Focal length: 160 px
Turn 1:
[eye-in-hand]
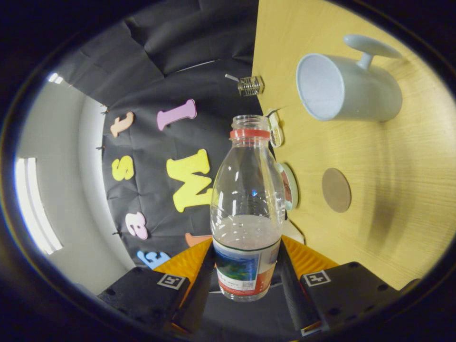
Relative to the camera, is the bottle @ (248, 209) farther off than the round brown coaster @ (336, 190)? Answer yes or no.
no
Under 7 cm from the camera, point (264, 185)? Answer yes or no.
no
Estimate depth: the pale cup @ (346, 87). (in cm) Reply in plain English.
The pale cup @ (346, 87) sits 6.7 cm from the camera.
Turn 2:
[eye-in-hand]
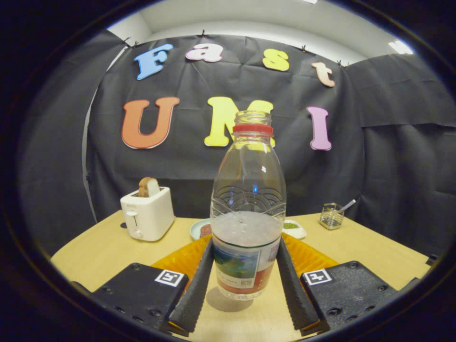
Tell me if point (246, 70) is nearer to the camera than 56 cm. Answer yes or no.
no
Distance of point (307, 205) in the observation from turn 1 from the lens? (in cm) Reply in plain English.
From where the picture was taken, point (307, 205) in the observation from turn 1 is about 46.8 cm away.
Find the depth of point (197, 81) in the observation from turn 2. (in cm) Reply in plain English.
Point (197, 81) in the observation from turn 2 appears at a camera distance of 69.2 cm.
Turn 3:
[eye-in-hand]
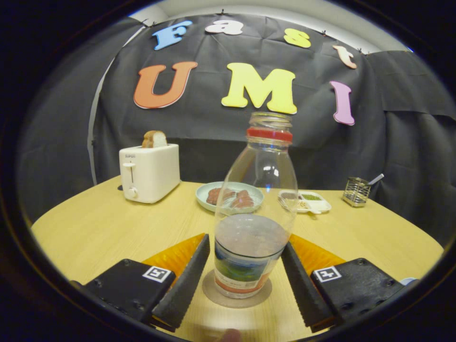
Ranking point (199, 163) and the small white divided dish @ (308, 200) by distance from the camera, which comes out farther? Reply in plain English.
Depth comparison of point (199, 163) and the small white divided dish @ (308, 200): the farther is point (199, 163).
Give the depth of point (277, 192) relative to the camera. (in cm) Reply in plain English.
The camera sees point (277, 192) at a depth of 9.4 cm.
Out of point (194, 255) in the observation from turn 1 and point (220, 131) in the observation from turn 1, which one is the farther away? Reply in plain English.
Of point (194, 255) in the observation from turn 1 and point (220, 131) in the observation from turn 1, the one sitting further away is point (220, 131) in the observation from turn 1.
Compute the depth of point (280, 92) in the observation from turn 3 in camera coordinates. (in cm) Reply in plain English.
The range from the camera to point (280, 92) in the observation from turn 3 is 59.6 cm.
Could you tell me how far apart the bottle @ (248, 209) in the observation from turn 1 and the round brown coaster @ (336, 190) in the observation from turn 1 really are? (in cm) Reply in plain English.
Going straight from the bottle @ (248, 209) in the observation from turn 1 to the round brown coaster @ (336, 190) in the observation from turn 1 covers 30.0 cm.
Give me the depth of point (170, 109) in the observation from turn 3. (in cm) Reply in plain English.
Point (170, 109) in the observation from turn 3 sits 59.2 cm from the camera.
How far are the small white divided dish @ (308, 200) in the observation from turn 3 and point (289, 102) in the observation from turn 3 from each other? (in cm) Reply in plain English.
The real-world distance between the small white divided dish @ (308, 200) in the observation from turn 3 and point (289, 102) in the observation from turn 3 is approximately 50.0 cm.
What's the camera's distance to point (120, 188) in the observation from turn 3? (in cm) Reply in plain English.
The camera is separated from point (120, 188) in the observation from turn 3 by 46.7 cm.
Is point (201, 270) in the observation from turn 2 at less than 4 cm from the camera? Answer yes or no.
no
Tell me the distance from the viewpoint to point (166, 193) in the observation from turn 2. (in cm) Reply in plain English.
From the look of it, point (166, 193) in the observation from turn 2 is 54.3 cm from the camera.
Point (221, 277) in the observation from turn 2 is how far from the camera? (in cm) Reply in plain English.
Point (221, 277) in the observation from turn 2 lies at roughly 11.4 cm from the camera.
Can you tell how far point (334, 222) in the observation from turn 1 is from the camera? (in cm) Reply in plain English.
The z-distance from the camera to point (334, 222) in the observation from turn 1 is 30.7 cm.
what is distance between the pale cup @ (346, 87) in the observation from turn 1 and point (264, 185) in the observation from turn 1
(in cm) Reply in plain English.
The actual distance between the pale cup @ (346, 87) in the observation from turn 1 and point (264, 185) in the observation from turn 1 is close to 10.1 cm.
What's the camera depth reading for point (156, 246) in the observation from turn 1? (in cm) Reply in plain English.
Point (156, 246) in the observation from turn 1 lies at roughly 93.4 cm from the camera.
